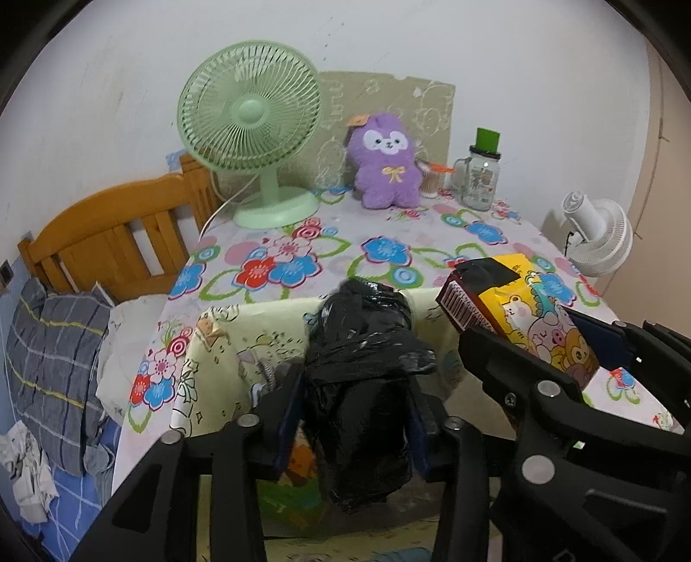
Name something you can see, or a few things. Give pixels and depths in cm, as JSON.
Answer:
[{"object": "crumpled black plastic bag", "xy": [363, 381], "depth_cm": 9.5}, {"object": "pale yellow fabric basket", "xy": [225, 346], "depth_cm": 16.9}]

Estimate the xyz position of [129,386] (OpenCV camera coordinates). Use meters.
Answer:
(-0.330, 0.127, 0.286)

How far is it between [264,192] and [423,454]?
49.7cm

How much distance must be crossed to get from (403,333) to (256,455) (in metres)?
0.071

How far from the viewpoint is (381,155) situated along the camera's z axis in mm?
450

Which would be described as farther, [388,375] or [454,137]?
[454,137]

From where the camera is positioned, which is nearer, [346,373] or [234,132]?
[346,373]

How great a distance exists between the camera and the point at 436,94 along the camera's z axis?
44.9cm

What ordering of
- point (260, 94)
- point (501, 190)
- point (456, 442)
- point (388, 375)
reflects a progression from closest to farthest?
point (456, 442) < point (388, 375) < point (260, 94) < point (501, 190)

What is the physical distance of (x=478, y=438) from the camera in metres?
0.064

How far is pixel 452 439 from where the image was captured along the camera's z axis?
0.067m

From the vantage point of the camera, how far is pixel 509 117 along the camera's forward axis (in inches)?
18.85

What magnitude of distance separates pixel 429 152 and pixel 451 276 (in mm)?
592

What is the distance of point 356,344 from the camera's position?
0.105 metres

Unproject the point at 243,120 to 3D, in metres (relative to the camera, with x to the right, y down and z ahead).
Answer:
(-0.139, -0.240, 0.273)

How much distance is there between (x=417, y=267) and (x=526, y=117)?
2.024ft

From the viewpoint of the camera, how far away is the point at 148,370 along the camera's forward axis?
0.748ft

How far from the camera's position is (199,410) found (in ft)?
0.405
